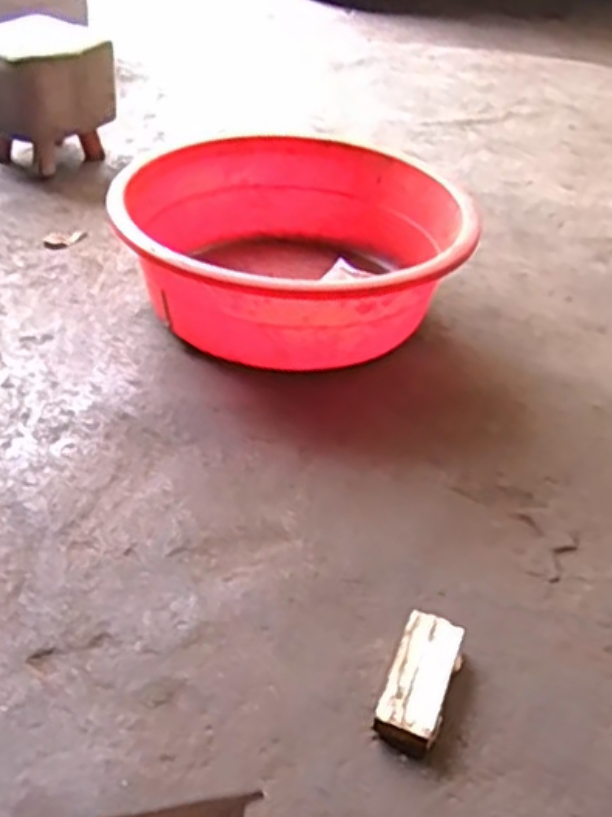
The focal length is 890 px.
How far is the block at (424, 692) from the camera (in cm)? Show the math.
Opposite edges: (443, 617), (396, 749)
Physical size ≈ 14.7 cm
Apparent size = √((443 − 396)² + (749 − 617)²) = 140 px
Depth = focal length × physical size / apparent size = 890 × 14.7 / 140 = 93.5 cm
